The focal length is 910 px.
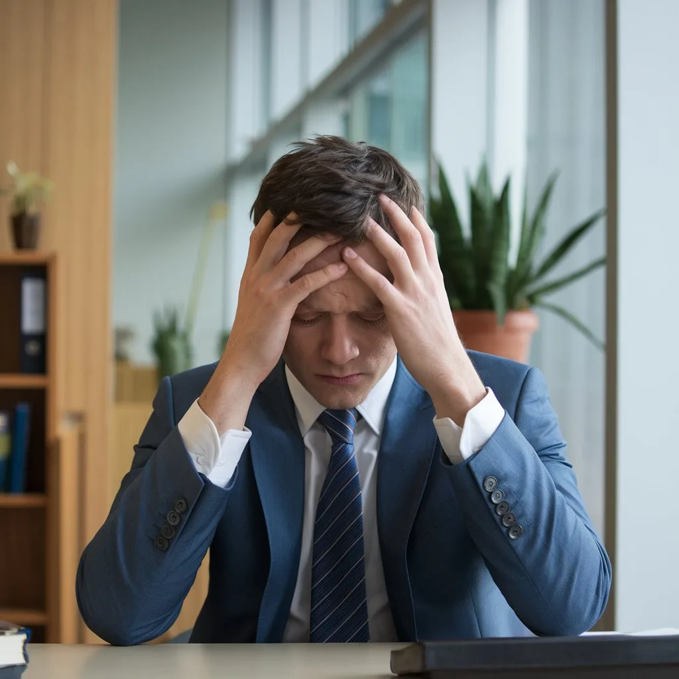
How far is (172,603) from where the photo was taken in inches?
54.7

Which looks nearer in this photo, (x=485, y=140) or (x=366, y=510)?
(x=366, y=510)

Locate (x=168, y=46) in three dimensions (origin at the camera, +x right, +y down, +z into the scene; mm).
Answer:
(-1470, -2516, 7836)

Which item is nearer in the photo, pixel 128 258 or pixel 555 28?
pixel 555 28

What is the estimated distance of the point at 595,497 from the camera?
287cm

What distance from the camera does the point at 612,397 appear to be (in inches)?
89.1

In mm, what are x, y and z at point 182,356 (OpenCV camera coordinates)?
(-1010, 109, 5887)

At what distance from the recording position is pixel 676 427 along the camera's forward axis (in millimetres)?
2277

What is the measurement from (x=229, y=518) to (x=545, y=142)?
2268mm

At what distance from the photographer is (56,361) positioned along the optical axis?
3451 millimetres

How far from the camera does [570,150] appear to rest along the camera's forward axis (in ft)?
10.2

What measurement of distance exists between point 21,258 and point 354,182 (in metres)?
2.38

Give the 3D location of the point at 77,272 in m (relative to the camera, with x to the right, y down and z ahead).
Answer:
(-1.07, -0.28, 3.73)

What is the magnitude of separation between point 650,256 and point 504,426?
1140 mm

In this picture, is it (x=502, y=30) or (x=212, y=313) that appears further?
(x=212, y=313)

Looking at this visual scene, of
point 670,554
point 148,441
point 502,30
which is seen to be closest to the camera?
point 148,441

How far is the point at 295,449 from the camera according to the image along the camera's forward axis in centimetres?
152

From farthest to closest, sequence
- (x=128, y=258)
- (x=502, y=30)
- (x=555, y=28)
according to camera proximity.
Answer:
1. (x=128, y=258)
2. (x=502, y=30)
3. (x=555, y=28)

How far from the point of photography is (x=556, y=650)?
0.93 m

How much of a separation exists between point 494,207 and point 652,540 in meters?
1.20

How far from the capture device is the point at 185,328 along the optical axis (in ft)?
24.8

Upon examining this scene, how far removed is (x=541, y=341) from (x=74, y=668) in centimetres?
250

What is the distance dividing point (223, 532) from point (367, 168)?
636mm
